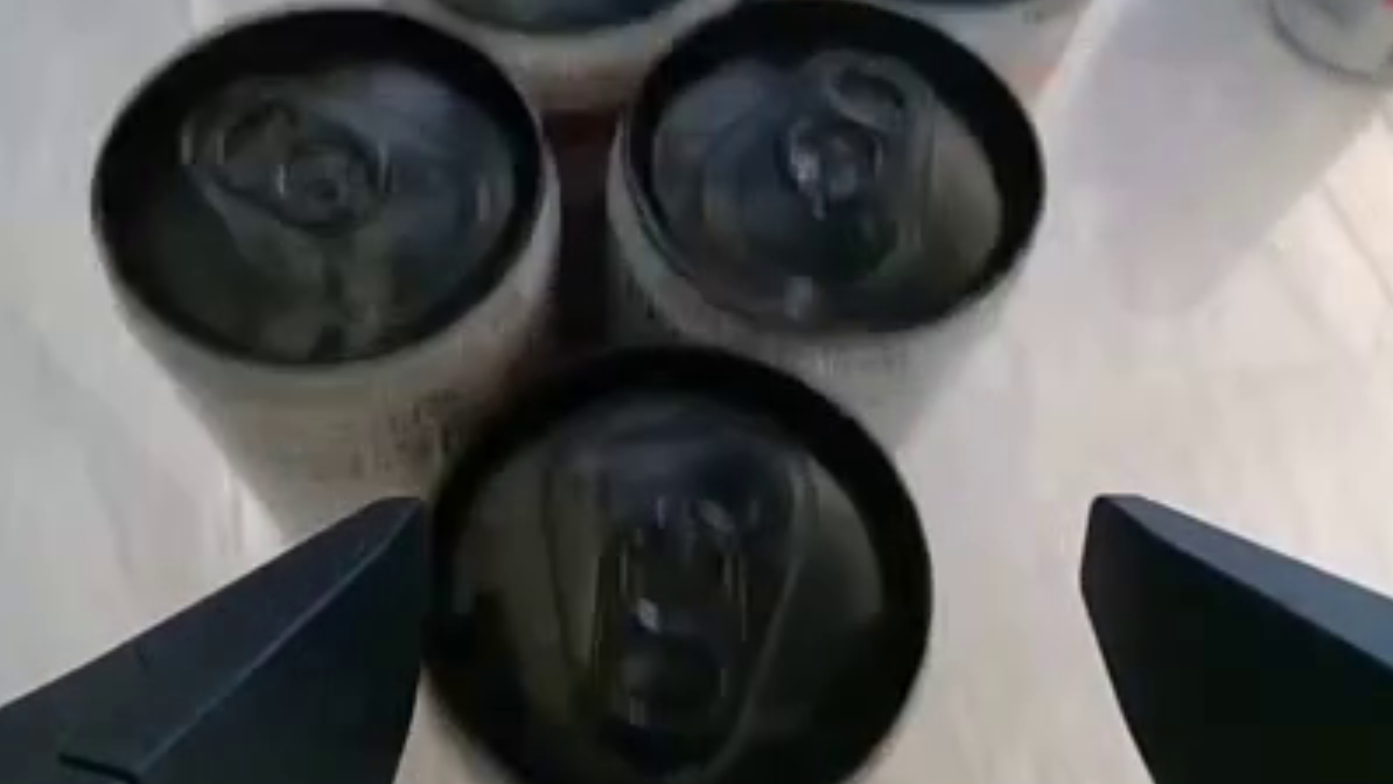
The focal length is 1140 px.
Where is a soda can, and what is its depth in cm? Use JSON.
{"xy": [320, 183], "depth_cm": 14.7}
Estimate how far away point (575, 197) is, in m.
0.164
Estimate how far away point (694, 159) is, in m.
0.146
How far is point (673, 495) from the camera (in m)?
0.127
